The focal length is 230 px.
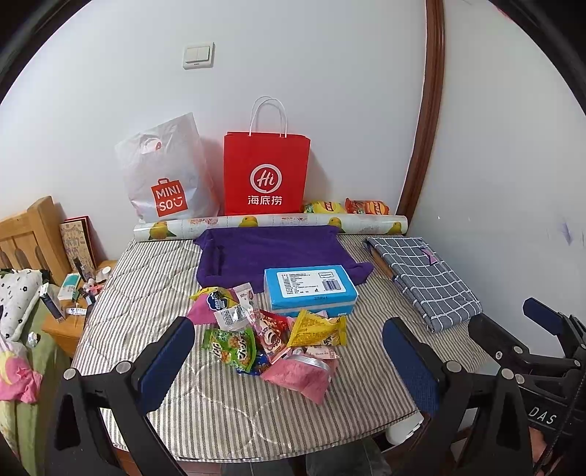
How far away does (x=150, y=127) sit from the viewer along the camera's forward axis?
504mm

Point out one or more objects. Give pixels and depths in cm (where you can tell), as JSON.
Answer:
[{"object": "purple cloth", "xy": [270, 249], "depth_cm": 56.9}, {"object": "bedside shelf", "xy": [69, 301]}, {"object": "red paper bag", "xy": [266, 175], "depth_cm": 57.8}, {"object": "patterned roll", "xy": [270, 221], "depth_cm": 60.5}, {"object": "blue box", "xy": [310, 290], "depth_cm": 38.0}, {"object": "folded checked cloth", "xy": [425, 274], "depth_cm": 51.8}]

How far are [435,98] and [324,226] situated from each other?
67.6 centimetres

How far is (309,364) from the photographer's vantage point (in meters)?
0.271

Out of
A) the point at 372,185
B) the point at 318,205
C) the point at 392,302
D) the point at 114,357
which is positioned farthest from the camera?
the point at 372,185

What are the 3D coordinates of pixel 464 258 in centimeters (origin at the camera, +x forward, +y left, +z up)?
(58.5, -58.5, -1.3)

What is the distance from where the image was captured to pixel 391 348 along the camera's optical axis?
96mm

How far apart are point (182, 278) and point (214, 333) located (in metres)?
0.227

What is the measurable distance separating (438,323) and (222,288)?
0.422 m

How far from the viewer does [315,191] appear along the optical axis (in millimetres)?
763

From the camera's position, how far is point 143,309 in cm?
36.2

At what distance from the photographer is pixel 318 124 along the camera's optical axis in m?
0.622

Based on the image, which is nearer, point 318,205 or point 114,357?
point 114,357

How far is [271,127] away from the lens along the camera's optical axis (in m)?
0.603

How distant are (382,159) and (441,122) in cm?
29.6

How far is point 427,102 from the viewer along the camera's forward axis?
22.74 inches

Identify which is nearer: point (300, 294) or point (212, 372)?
point (212, 372)

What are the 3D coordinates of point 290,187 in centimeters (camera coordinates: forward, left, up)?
(61.3, -0.2, 18.9)
